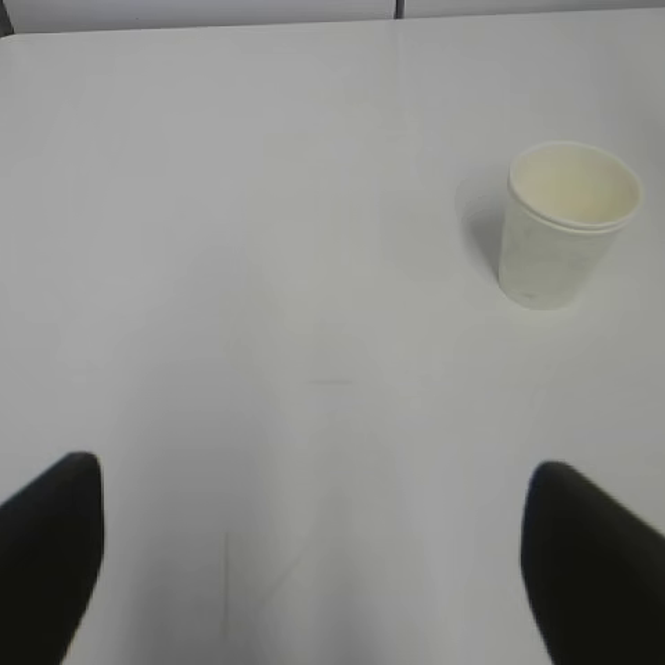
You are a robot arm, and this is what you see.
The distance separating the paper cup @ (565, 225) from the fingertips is 28.8 cm.
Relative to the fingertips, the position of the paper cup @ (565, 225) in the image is higher.
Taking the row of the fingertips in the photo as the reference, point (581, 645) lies below it.
